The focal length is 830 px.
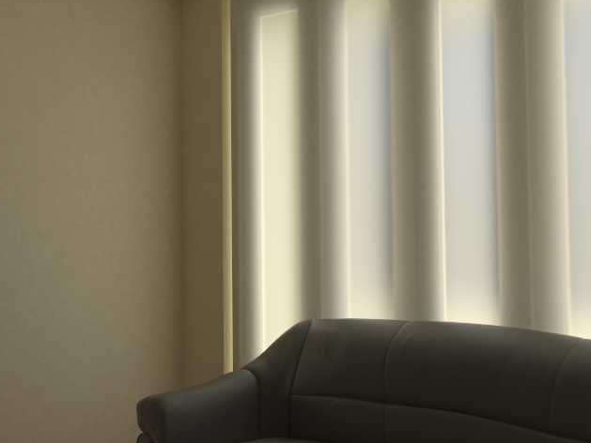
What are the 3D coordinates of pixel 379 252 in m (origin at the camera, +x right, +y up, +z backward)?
(0.38, -0.14, -3.83)

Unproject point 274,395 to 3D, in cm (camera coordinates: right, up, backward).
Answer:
(-9, -75, -367)

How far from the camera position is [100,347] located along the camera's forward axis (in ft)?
14.4

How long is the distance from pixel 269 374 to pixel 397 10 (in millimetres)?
1724

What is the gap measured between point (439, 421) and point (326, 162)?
1.42 m

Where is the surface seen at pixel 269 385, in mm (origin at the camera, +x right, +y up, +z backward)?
(-114, -711, -3680)

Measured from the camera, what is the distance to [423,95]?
12.0 ft

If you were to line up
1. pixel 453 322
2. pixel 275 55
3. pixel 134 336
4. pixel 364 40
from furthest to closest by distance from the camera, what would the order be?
pixel 134 336
pixel 275 55
pixel 364 40
pixel 453 322

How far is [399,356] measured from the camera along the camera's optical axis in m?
3.29

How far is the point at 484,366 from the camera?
3.04 m

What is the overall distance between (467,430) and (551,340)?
0.44m

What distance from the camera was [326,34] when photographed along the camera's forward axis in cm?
401

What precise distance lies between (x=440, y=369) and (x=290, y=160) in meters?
1.46

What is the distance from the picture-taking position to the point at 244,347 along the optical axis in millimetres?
4439

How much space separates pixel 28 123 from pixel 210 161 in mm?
1008

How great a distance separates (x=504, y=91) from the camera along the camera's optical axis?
11.1ft

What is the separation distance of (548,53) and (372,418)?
5.23 ft

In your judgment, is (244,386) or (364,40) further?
(364,40)

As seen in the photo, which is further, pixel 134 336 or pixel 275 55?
pixel 134 336

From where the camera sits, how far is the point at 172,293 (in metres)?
4.76

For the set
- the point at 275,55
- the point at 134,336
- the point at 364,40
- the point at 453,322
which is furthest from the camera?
the point at 134,336

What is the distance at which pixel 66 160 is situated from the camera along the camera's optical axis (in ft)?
13.9
